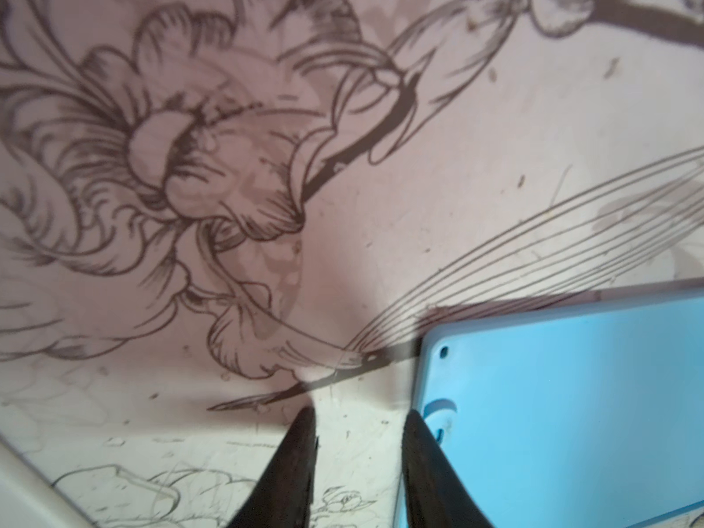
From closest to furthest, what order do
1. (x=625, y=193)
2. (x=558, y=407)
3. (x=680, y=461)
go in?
(x=625, y=193) → (x=558, y=407) → (x=680, y=461)

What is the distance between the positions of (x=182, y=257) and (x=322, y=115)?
41 mm

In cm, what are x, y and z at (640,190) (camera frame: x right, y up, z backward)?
(8.3, 2.0, -8.2)

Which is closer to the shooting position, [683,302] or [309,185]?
[309,185]

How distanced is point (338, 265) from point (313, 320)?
0.02m

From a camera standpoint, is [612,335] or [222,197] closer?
[222,197]

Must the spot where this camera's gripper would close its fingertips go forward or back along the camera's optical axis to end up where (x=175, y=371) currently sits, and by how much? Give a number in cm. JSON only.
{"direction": "back", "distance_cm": 1.9}

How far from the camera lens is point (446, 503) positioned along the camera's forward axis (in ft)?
0.20

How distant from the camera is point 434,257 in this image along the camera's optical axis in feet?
0.26

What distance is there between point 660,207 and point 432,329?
7.8cm

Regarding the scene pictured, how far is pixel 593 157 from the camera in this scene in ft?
0.24

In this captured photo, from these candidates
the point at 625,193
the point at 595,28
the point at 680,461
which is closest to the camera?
the point at 595,28

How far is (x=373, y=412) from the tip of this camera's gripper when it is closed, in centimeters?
0.6

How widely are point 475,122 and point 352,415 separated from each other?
88mm

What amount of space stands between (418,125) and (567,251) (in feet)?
0.20

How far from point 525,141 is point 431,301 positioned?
1.76 inches

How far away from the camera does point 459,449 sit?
0.11 metres

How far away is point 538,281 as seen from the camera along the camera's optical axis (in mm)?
90

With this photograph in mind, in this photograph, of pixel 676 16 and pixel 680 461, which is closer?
pixel 676 16

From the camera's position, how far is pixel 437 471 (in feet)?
0.23

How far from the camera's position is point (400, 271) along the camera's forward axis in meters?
0.08

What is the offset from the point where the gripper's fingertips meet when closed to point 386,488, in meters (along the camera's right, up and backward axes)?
(0.011, -0.036, -0.025)

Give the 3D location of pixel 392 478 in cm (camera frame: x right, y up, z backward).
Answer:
(1.6, -8.0, -11.9)

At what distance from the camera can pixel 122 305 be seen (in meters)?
0.07

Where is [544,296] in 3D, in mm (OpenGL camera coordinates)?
(62, -10, -93)

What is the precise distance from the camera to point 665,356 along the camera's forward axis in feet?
0.35

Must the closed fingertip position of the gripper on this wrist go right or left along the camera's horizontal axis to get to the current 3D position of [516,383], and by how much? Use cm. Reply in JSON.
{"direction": "right", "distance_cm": 5.1}
